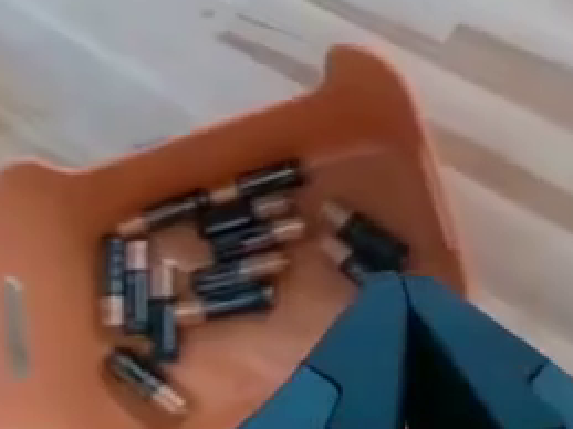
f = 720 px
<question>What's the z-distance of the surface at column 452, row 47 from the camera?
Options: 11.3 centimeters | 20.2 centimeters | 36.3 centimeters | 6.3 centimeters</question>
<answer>36.3 centimeters</answer>
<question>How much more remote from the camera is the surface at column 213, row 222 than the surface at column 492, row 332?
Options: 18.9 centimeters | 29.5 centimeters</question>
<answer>29.5 centimeters</answer>
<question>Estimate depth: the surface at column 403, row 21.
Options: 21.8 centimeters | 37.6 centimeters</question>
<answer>37.6 centimeters</answer>
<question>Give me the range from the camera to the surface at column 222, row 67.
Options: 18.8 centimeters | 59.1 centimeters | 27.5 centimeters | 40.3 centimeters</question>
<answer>40.3 centimeters</answer>
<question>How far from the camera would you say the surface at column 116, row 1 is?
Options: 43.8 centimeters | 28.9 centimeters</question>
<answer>43.8 centimeters</answer>
